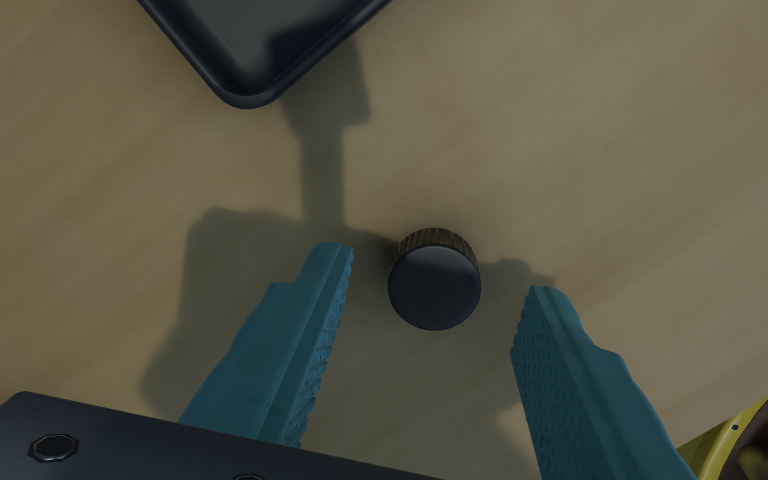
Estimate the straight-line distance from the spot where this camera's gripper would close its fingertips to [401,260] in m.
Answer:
0.020

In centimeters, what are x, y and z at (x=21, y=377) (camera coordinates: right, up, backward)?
(-13.9, -5.3, -24.2)

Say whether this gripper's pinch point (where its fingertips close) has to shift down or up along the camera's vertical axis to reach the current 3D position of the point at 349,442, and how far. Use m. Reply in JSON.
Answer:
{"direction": "down", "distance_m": 0.059}

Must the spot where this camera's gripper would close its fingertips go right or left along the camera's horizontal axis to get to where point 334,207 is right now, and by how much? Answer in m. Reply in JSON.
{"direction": "left", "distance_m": 0.031}

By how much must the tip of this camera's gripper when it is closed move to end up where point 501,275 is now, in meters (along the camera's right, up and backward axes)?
(0.026, 0.006, -0.032)

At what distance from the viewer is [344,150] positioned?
0.208 m

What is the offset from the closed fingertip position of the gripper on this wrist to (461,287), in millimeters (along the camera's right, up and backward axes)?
(10, 3, -14)

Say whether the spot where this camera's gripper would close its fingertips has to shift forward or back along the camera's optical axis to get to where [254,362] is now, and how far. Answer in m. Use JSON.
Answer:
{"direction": "back", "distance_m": 0.075}

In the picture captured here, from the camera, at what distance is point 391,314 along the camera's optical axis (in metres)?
0.224

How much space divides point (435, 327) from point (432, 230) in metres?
0.032

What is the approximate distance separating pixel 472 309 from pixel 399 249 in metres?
0.030

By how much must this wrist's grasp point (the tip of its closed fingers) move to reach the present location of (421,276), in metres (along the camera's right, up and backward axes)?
(-0.003, 0.007, -0.014)

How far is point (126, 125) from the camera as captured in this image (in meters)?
0.210

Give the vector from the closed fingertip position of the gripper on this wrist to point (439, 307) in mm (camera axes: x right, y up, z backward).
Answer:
(3, -3, -17)

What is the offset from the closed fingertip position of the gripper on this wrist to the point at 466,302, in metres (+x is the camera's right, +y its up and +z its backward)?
(0.012, -0.002, -0.016)

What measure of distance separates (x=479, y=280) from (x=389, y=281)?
0.028m

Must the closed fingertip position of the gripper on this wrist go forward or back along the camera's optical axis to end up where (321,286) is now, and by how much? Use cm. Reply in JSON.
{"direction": "back", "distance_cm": 3.8}

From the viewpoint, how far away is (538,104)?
7.84 inches

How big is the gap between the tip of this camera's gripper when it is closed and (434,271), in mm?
16

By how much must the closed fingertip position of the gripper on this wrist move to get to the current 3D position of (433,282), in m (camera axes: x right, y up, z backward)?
(0.001, 0.005, -0.015)
